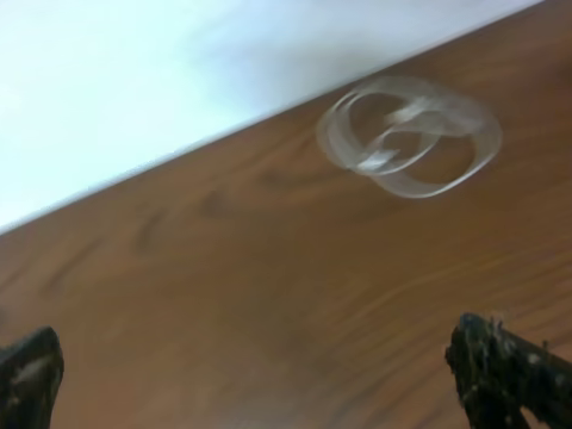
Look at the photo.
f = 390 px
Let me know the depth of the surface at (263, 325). approximately 15.2 in
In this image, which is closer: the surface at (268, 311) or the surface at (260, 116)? the surface at (268, 311)
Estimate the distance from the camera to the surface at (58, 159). approximately 15.6 in
